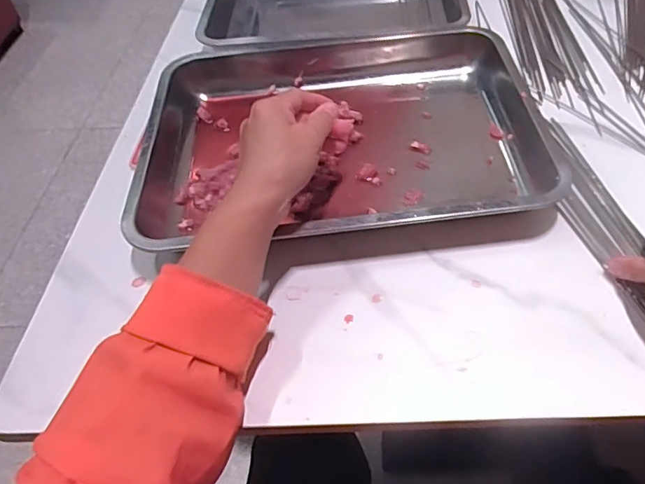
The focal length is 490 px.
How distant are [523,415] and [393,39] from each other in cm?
44.1

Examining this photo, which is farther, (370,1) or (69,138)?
(69,138)

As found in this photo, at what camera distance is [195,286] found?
332 millimetres

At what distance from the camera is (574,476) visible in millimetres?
983

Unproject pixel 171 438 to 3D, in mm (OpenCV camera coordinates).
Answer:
(-86, 115, 295)

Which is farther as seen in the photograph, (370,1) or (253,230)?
(370,1)

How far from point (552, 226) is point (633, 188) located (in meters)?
0.097

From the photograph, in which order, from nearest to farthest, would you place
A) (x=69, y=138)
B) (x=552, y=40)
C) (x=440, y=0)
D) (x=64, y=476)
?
(x=64, y=476), (x=552, y=40), (x=440, y=0), (x=69, y=138)

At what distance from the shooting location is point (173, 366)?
0.311 meters

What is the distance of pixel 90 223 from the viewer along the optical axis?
50.2 cm

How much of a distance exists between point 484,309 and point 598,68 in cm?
38.3

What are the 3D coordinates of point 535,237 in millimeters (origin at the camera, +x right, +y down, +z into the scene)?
(194, -4, 423)

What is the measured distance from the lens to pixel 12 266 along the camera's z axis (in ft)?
4.624

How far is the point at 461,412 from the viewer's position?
34.4cm

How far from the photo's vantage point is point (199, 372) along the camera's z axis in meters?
0.320

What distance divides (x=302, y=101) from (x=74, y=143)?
5.033 feet

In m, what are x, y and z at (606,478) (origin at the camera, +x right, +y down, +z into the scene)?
(0.598, 0.501, 0.959)

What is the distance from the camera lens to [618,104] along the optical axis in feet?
1.708

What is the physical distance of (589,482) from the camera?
970 millimetres

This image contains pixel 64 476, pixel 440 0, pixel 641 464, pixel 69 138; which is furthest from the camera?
pixel 69 138

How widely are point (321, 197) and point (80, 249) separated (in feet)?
0.742

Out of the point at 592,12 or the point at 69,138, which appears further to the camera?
the point at 69,138

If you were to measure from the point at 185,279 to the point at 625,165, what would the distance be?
1.415 ft
